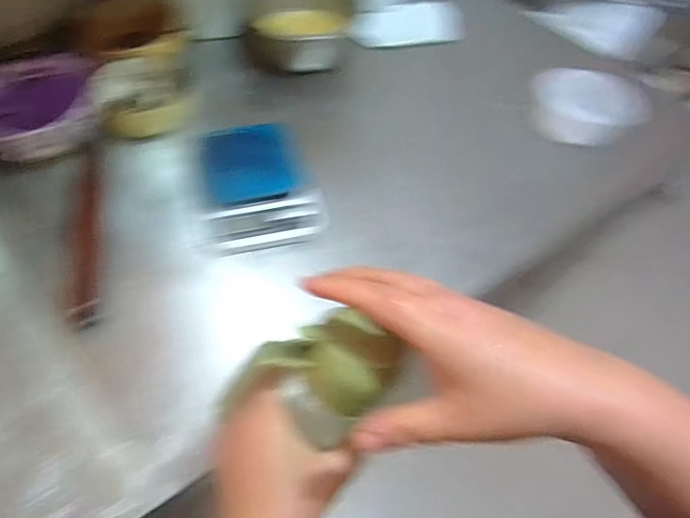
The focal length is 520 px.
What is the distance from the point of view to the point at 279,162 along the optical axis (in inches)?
26.61

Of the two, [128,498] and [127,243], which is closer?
[128,498]

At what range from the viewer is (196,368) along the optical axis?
0.549 metres

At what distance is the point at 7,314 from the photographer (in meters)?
0.526

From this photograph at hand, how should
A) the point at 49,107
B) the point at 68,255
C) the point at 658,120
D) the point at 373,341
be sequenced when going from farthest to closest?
the point at 658,120 > the point at 49,107 > the point at 68,255 > the point at 373,341

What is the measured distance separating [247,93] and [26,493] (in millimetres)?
671

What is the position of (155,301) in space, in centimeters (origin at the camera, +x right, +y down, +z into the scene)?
(-21.9, 4.7, 57.1)

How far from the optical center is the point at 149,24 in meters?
0.829

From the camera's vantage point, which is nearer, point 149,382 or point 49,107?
point 149,382

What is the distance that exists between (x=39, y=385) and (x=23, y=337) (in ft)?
0.196

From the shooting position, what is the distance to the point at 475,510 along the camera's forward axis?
4.498 ft

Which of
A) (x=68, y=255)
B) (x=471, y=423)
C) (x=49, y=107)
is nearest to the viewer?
(x=471, y=423)

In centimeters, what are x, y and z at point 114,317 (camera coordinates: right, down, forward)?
(-25.8, 6.4, 55.2)

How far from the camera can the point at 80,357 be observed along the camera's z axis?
0.521m

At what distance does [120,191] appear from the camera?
2.280 feet

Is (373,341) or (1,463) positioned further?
(1,463)

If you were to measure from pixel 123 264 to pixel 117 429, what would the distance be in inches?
7.37

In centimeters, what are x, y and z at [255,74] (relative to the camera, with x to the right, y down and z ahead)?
(-15.9, -31.9, 86.4)

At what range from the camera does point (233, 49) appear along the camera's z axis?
0.842 meters

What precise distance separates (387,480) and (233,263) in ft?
3.425

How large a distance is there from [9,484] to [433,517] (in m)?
1.167

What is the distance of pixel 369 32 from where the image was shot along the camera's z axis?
0.880 meters

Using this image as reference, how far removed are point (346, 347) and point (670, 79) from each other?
1.769 metres
